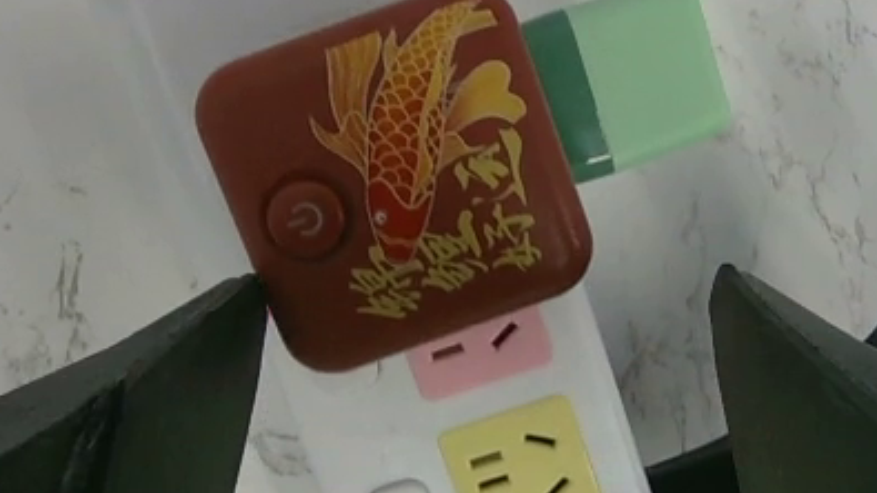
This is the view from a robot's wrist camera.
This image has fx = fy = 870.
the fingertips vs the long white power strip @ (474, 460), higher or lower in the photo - Higher.
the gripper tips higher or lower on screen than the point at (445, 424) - Higher.
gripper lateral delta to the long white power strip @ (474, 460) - Left by 0.003 m.
